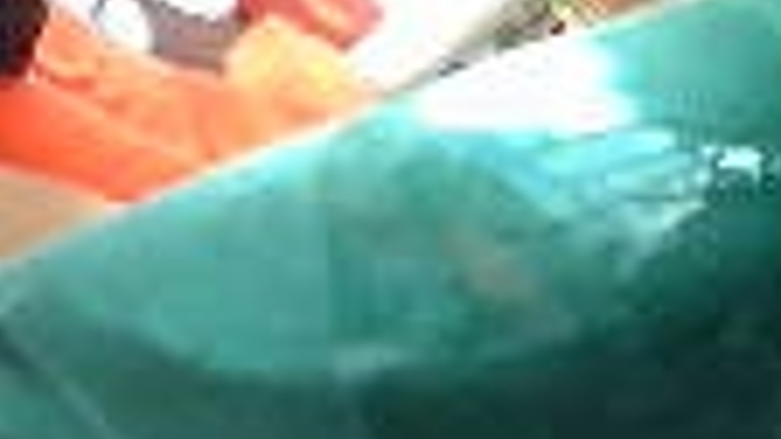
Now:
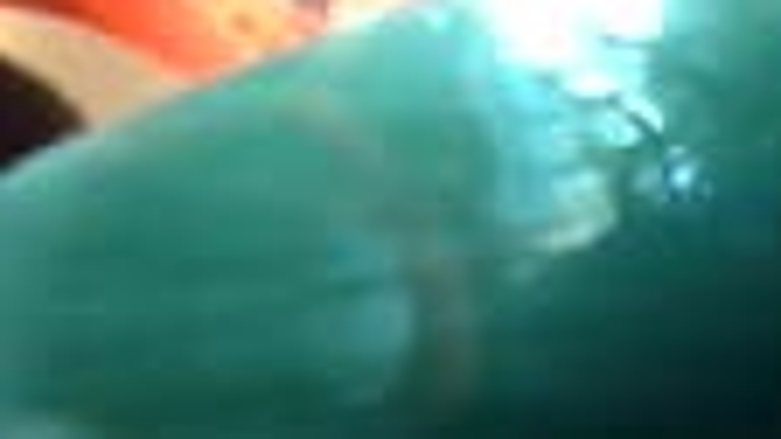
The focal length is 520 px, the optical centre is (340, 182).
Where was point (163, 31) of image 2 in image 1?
[48, 139]
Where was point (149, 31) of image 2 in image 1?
[35, 144]
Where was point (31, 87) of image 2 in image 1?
out of view
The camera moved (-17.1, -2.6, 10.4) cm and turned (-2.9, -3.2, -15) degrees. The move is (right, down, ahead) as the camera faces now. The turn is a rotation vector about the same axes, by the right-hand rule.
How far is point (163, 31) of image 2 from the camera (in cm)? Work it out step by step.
In image 1: (48, 139)
Lens distortion: too large to triangulate
Estimated depth ~ 73.6 cm
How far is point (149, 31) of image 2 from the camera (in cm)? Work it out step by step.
In image 1: (35, 144)
Lens distortion: too large to triangulate
Estimated depth ~ 71.5 cm
